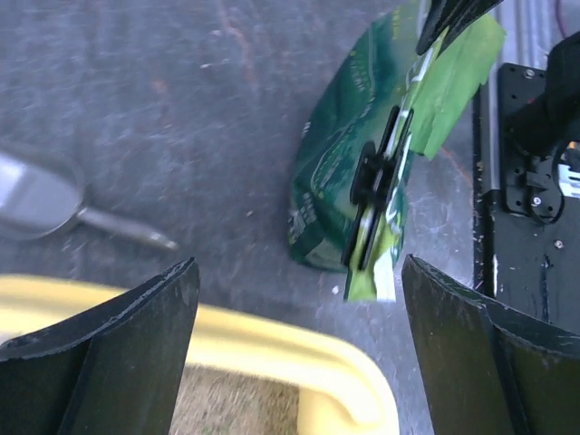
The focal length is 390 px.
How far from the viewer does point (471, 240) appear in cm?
42.5

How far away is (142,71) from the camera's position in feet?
1.441

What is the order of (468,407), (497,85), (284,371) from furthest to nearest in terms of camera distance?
(497,85)
(284,371)
(468,407)

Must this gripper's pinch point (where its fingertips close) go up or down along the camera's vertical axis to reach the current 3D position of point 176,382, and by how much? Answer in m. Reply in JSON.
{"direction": "down", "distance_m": 0.033}

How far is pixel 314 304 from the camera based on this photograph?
0.390 metres

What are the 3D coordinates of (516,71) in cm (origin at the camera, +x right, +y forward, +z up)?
(28.8, 48.3, 18.6)

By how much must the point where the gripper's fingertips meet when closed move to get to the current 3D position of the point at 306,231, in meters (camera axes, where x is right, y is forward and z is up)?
(0.010, 0.180, 0.007)

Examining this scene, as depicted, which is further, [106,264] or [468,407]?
[106,264]

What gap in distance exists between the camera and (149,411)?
10.2cm

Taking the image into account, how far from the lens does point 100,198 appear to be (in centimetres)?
39.6

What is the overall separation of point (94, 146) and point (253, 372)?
29.1cm

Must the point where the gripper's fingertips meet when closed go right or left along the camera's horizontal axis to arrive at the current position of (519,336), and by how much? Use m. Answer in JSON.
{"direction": "right", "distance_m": 0.042}

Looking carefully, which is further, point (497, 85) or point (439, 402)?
point (497, 85)

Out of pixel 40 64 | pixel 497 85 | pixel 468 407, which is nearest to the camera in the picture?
pixel 468 407

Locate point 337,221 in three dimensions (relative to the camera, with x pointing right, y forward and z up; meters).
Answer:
(0.034, 0.281, -0.003)

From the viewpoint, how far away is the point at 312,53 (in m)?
0.470

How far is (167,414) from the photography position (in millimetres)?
116

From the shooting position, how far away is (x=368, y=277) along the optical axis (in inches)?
8.86

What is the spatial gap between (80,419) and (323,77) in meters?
0.447

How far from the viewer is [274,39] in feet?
1.538

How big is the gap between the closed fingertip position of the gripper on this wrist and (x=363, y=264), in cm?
8.2

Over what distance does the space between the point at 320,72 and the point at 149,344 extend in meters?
0.422

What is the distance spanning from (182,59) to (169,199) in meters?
0.168

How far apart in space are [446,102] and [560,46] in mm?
185

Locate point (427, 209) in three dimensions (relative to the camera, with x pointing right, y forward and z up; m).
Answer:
(0.154, 0.431, 0.008)

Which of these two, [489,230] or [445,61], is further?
[489,230]

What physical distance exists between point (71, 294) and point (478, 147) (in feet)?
1.464
